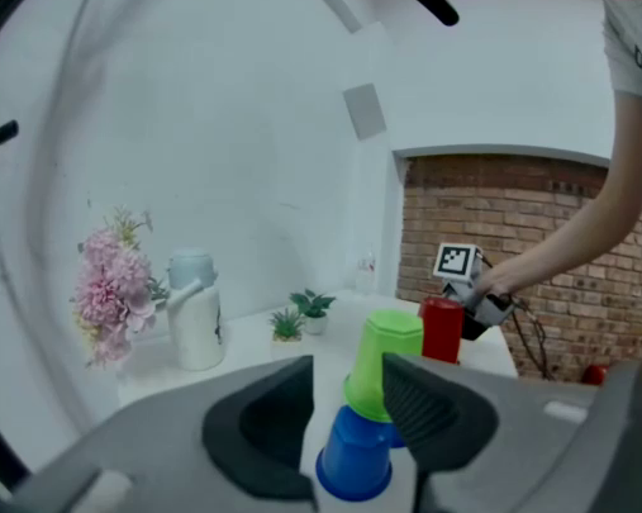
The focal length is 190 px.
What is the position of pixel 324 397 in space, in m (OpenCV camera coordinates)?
(0.001, 0.193, 0.227)

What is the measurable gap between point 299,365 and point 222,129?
0.500 metres

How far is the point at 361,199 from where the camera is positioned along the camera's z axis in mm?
798

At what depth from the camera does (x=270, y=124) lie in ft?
1.546

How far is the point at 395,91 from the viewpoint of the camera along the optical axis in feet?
2.300

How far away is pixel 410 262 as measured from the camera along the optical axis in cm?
85.6

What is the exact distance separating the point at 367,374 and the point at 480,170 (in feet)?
3.162

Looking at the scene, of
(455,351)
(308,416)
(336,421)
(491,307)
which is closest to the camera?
(308,416)

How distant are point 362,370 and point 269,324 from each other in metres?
0.352

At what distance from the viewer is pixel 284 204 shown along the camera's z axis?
1.792 ft

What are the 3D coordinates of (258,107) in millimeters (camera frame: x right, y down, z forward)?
(-173, -397, 433)

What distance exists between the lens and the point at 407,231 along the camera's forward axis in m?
0.867

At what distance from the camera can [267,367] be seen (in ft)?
0.309

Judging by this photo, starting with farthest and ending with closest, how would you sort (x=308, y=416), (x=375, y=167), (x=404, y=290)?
(x=404, y=290), (x=375, y=167), (x=308, y=416)

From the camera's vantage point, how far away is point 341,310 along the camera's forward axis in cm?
56.0

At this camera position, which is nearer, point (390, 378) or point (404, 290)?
point (390, 378)

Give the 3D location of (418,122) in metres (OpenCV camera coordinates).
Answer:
(0.402, -0.584, 0.662)

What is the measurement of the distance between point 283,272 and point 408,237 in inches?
24.67

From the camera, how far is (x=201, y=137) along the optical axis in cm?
34.8

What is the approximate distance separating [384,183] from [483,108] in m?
0.535

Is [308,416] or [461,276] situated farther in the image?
[461,276]

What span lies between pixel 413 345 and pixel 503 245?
2.787ft

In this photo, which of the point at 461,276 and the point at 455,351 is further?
the point at 461,276
